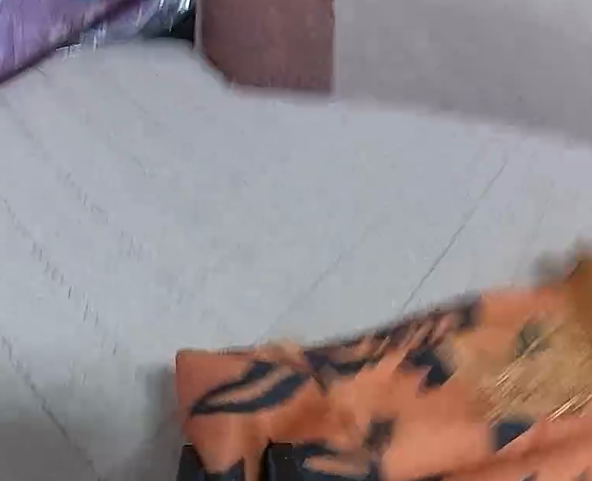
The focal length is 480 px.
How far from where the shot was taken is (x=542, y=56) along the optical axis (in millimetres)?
352

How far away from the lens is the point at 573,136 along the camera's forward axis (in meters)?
0.381

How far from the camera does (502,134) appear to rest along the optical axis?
36.5 centimetres

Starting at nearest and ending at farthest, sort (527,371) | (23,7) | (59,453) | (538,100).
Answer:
(59,453), (527,371), (23,7), (538,100)

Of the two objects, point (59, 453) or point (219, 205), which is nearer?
point (59, 453)

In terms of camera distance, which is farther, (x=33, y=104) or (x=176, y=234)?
(x=33, y=104)

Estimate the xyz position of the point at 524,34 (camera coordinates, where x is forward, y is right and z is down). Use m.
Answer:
(0.345, 0.196, -0.182)

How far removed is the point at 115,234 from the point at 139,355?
72 mm

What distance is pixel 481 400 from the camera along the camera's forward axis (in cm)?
14.8

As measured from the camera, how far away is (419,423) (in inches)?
5.41

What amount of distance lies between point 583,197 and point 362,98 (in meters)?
0.184

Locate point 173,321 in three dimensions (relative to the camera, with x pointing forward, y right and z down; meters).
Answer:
(0.176, -0.047, 0.031)

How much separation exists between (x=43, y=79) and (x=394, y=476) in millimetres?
389

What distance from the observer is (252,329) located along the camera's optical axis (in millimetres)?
178

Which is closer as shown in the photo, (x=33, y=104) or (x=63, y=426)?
(x=63, y=426)

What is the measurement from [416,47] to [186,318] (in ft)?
0.931

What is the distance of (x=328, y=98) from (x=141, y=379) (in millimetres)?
268

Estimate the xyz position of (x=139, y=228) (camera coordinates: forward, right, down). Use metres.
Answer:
(0.216, -0.073, -0.007)

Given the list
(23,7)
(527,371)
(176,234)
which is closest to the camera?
(527,371)

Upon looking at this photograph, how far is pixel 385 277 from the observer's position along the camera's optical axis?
0.212 meters

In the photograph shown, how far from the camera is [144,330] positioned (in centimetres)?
17.1

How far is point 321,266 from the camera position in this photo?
212 millimetres

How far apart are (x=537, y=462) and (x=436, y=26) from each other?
12.65 inches
